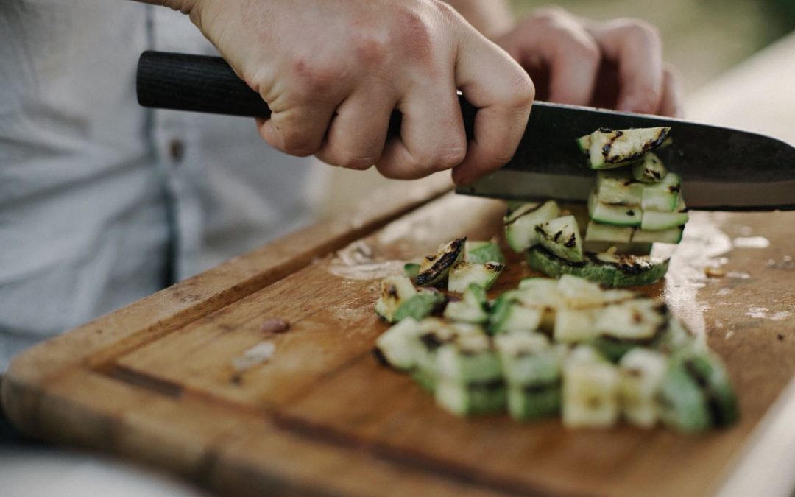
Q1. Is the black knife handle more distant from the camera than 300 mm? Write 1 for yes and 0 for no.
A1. 1

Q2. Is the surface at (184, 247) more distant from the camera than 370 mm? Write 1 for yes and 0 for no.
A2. 1

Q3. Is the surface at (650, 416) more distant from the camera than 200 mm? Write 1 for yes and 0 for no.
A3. 1

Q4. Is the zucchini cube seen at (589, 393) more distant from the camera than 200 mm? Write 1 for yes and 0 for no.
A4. 1

